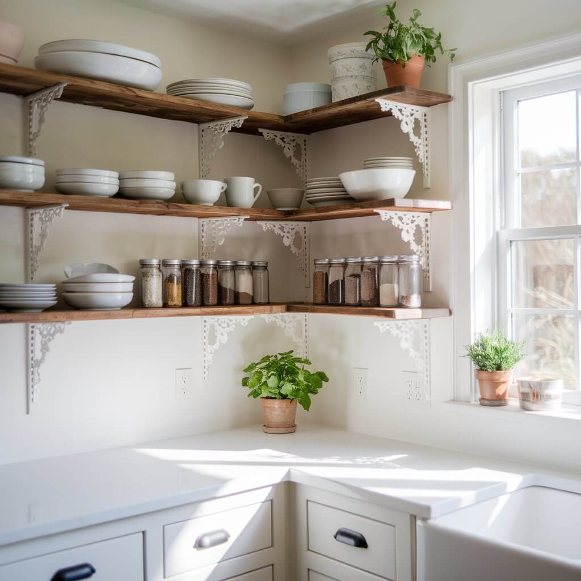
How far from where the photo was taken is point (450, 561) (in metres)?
1.70

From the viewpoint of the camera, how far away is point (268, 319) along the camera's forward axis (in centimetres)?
275

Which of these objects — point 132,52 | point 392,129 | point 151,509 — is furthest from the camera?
point 392,129

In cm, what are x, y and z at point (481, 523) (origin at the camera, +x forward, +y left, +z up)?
(187, -52, -64)

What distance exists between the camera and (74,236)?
91.4 inches

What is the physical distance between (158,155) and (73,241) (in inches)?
18.7

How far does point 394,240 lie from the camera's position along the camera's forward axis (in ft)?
8.44

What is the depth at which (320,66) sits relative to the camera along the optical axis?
9.35 feet

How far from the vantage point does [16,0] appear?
86.7 inches

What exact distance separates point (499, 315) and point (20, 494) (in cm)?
161

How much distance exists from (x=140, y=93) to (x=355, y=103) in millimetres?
727

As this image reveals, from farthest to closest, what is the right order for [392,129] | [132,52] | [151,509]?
[392,129] → [132,52] → [151,509]

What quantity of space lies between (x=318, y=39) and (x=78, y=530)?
2.11 meters

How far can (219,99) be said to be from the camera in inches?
94.3

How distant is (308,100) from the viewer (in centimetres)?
259

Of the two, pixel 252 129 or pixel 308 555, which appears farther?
pixel 252 129

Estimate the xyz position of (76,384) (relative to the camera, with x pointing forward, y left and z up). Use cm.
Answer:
(232, 73, -32)

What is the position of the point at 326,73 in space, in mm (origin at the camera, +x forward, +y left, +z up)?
(2828, -149, 896)

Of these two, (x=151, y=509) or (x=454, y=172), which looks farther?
(x=454, y=172)

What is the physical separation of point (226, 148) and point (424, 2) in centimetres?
92

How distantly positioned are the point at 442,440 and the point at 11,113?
1.80 m

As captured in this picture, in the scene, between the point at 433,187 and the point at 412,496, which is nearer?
the point at 412,496

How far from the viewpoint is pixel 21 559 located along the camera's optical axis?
1622mm
